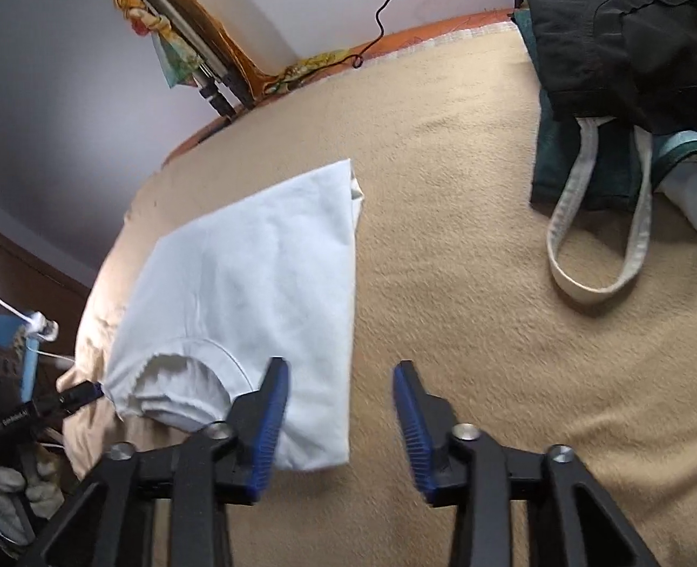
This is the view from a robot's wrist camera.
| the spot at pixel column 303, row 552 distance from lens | 15 cm |
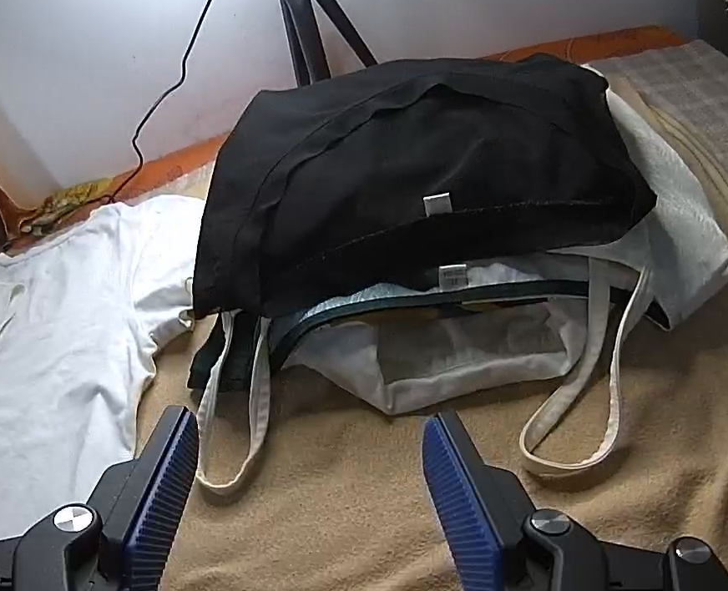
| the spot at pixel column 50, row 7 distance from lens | 43 cm |
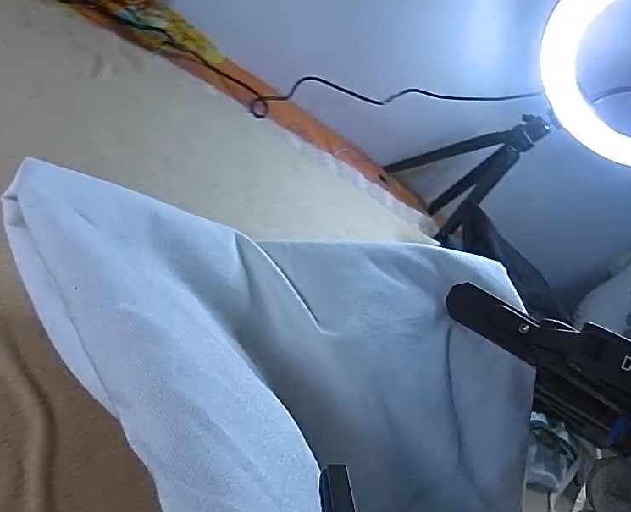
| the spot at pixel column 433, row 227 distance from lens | 57 cm |
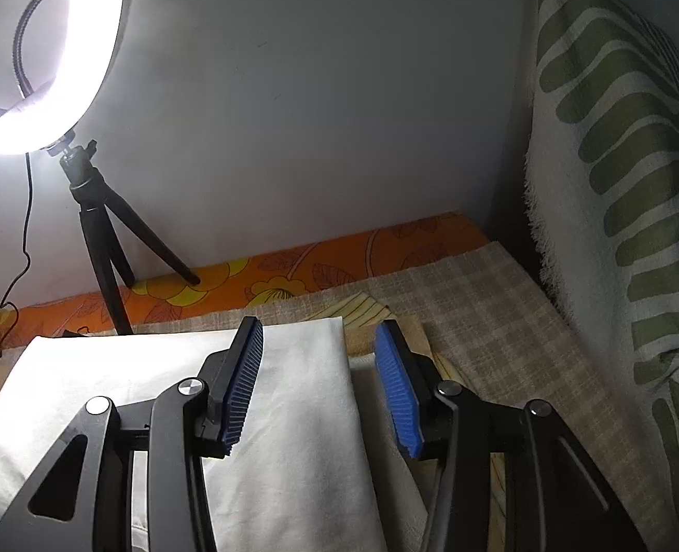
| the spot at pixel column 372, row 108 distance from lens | 30 cm |
